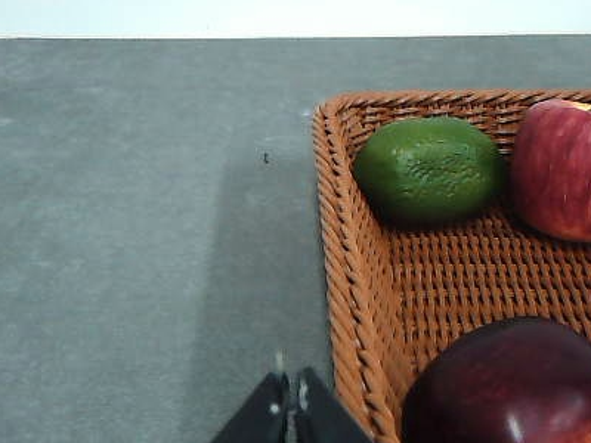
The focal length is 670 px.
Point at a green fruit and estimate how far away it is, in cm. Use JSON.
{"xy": [423, 170], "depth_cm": 34.0}
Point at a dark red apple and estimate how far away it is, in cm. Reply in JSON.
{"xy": [519, 421], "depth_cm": 18.8}
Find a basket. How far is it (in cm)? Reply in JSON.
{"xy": [407, 290], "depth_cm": 32.4}
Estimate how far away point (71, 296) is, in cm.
34.1
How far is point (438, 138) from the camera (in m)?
0.346
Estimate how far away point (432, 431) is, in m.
0.201
